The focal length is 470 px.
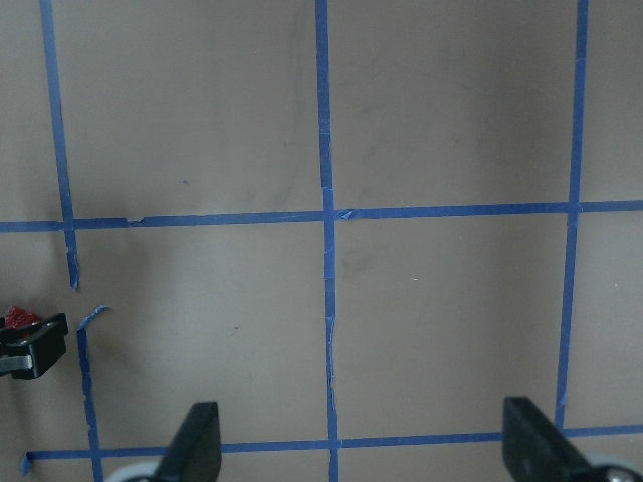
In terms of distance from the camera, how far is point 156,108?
422mm

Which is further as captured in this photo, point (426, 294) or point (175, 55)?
point (426, 294)

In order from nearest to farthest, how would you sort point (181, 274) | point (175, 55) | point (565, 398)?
1. point (175, 55)
2. point (181, 274)
3. point (565, 398)

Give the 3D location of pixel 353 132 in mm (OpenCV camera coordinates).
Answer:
(28, -102, 429)

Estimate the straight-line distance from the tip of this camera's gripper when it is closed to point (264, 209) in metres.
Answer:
0.30

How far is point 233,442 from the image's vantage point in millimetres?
476

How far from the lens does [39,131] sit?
423 mm

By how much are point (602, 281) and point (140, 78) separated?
47.8 centimetres

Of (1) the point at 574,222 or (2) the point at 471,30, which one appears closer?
(2) the point at 471,30

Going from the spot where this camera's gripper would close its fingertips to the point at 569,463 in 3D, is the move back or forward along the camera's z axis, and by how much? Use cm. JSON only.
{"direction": "back", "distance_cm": 5.1}

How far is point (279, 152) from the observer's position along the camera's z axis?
0.43 metres

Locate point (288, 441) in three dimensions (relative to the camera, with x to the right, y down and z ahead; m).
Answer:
(-0.035, 0.203, 0.477)

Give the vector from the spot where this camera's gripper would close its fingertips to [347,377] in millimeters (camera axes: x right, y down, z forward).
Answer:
(12, 77, 307)

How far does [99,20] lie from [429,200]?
33.7 centimetres

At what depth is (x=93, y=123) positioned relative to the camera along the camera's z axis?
0.42 m

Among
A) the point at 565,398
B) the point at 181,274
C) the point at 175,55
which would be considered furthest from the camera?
the point at 565,398

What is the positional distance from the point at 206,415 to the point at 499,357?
40.0 cm

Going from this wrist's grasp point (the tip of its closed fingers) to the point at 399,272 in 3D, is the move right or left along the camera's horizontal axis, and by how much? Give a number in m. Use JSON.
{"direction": "right", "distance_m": 0.062}

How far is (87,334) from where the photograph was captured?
45.3cm

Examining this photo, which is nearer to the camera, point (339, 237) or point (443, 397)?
point (339, 237)

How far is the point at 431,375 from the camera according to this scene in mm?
470

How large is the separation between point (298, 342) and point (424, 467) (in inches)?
7.45

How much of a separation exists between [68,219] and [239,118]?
186mm

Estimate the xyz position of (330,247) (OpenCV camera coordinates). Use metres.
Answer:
(0.007, 0.004, 0.446)

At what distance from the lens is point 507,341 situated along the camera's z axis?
466 millimetres

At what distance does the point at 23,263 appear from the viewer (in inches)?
17.36

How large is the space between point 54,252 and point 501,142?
433mm
